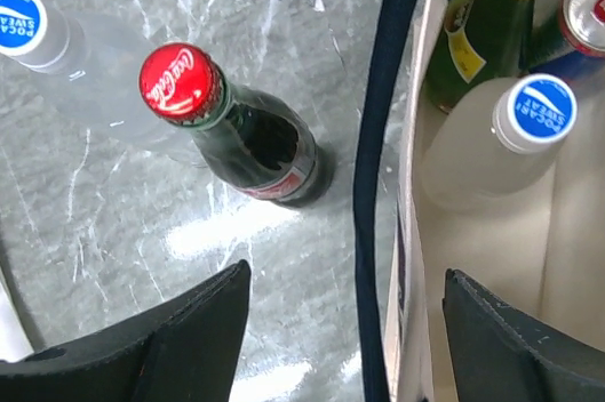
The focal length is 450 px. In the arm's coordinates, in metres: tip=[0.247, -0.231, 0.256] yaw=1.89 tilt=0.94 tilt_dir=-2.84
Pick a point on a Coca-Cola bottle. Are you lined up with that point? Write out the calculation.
Coca-Cola bottle: at (246, 135)
Going straight down, the gripper lands at: (354, 259)
Error right in the image ≈ -0.048 m
Error up in the image ≈ 0.060 m
Image right, in the arm's axes = (cos(yaw), sin(yaw)) = (cos(1.89), sin(1.89)) = (-0.314, 0.949)
Image up, in the arm's axes = (-sin(yaw), cos(yaw)) = (-0.949, -0.314)
Move = error right × image right + error up × image up = -0.048 × (-0.314, 0.949) + 0.060 × (-0.949, -0.314) = (-0.042, -0.064) m
New position = tip + move = (0.247, -0.231) + (-0.042, -0.064) = (0.205, -0.295) m
Length of the move = √((-0.042)² + (-0.064)²) = 0.077 m
Lined up (within 0.02 m)? 0.077 ≥ 0.02, so no
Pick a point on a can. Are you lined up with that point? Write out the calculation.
Can: at (600, 9)
Going straight down, the gripper lands at: (354, 259)
Error right in the image ≈ 0.144 m
Error up in the image ≈ 0.152 m
Image right, in the arm's axes = (cos(yaw), sin(yaw)) = (cos(1.89), sin(1.89)) = (-0.314, 0.949)
Image up, in the arm's axes = (-sin(yaw), cos(yaw)) = (-0.949, -0.314)
Move = error right × image right + error up × image up = 0.144 × (-0.314, 0.949) + 0.152 × (-0.949, -0.314) = (-0.189, 0.089) m
New position = tip + move = (0.247, -0.231) + (-0.189, 0.089) = (0.058, -0.142) m
Length of the move = √((-0.189)² + 0.089²) = 0.209 m
Lined up (within 0.02 m)? 0.209 ≥ 0.02, so no
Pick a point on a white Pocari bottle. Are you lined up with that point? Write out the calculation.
White Pocari bottle: at (504, 141)
Going straight down, the gripper lands at: (354, 259)
Error right in the image ≈ 0.066 m
Error up in the image ≈ 0.056 m
Image right, in the arm's axes = (cos(yaw), sin(yaw)) = (cos(1.89), sin(1.89)) = (-0.314, 0.949)
Image up, in the arm's axes = (-sin(yaw), cos(yaw)) = (-0.949, -0.314)
Move = error right × image right + error up × image up = 0.066 × (-0.314, 0.949) + 0.056 × (-0.949, -0.314) = (-0.074, 0.045) m
New position = tip + move = (0.247, -0.231) + (-0.074, 0.045) = (0.173, -0.186) m
Length of the move = √((-0.074)² + 0.045²) = 0.087 m
Lined up (within 0.02 m)? 0.087 ≥ 0.02, so no
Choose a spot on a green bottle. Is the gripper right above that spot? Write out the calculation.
Green bottle: at (492, 22)
Going straight down, the gripper lands at: (354, 259)
Error right in the image ≈ 0.077 m
Error up in the image ≈ 0.139 m
Image right, in the arm's axes = (cos(yaw), sin(yaw)) = (cos(1.89), sin(1.89)) = (-0.314, 0.949)
Image up, in the arm's axes = (-sin(yaw), cos(yaw)) = (-0.949, -0.314)
Move = error right × image right + error up × image up = 0.077 × (-0.314, 0.949) + 0.139 × (-0.949, -0.314) = (-0.156, 0.029) m
New position = tip + move = (0.247, -0.231) + (-0.156, 0.029) = (0.091, -0.202) m
Length of the move = √((-0.156)² + 0.029²) = 0.159 m
Lined up (within 0.02 m)? 0.159 ≥ 0.02, so no
